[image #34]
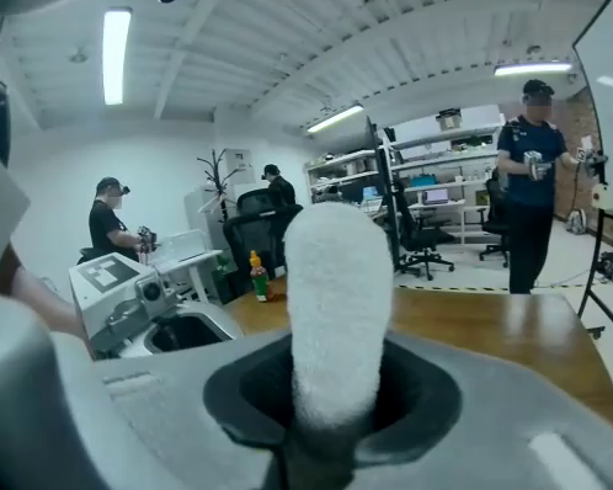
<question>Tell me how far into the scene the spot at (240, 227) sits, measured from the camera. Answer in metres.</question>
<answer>Depth: 1.08 m.</answer>
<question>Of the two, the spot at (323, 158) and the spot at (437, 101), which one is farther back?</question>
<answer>The farther one is the spot at (323, 158).</answer>
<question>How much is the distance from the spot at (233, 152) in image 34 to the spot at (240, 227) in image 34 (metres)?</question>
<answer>I get 2.23 m.</answer>
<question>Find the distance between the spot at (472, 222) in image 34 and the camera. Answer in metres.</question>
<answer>Close to 3.02 m.</answer>
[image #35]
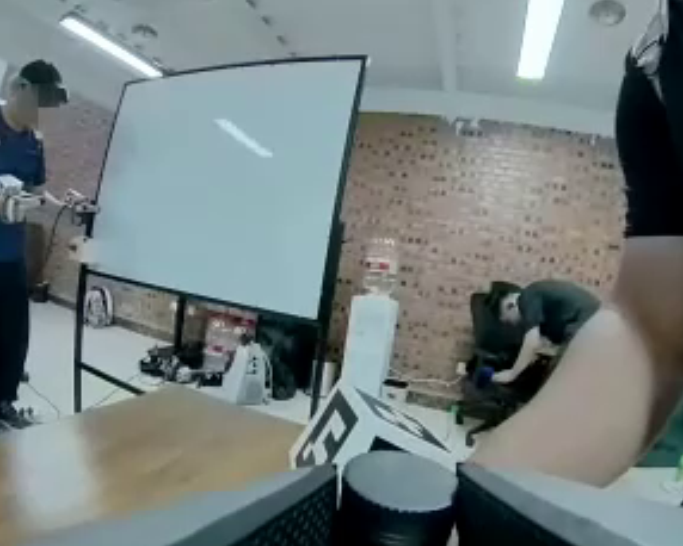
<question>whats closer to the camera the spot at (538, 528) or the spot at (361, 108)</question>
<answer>the spot at (538, 528)</answer>
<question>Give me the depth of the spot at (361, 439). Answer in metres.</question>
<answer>The depth is 0.15 m.</answer>
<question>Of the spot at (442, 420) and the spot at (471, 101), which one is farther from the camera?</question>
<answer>The spot at (471, 101) is further.</answer>
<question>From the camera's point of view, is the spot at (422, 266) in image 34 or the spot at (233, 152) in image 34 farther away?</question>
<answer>the spot at (233, 152) in image 34</answer>
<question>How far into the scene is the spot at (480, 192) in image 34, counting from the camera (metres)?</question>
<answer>Estimated at 2.09 m.</answer>
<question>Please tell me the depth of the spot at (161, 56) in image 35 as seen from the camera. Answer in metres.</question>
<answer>About 3.30 m from the camera.</answer>
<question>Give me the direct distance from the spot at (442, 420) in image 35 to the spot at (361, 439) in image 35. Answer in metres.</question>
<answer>Straight line: 2.69 m.</answer>
